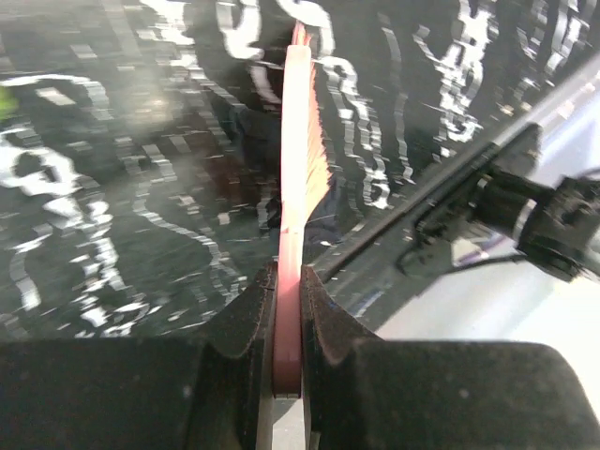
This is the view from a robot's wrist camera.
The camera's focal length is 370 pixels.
<question>Of the spot at (29, 191) and the spot at (225, 92), which has the smaller depth? Answer in a sentence.</question>
<answer>It looks like the spot at (29, 191) is nearer.</answer>
<question>From where this photo was taken, how far away is the spot at (584, 150)? Answer in a sentence.</question>
<answer>The depth is 20.6 inches.</answer>
<question>If I'm looking through this camera, how far away is the spot at (426, 43)? Answer in a sentence.</question>
<answer>It's 10.9 inches away.</answer>
<question>the depth at the spot at (72, 282)? Answer in a sentence.</question>
<answer>It's 8.2 inches away.</answer>
<question>How far is the spot at (72, 282) located from the spot at (584, 150)? Answer in a sentence.</question>
<answer>That's roughly 25.4 inches.</answer>
<question>What's the depth of the spot at (249, 171) in this frame? Answer in a sentence.</question>
<answer>That's 9.5 inches.</answer>
<question>The spot at (29, 191) from the spot at (426, 43), distance? Tell me briefly.</question>
<answer>About 11.0 inches apart.</answer>
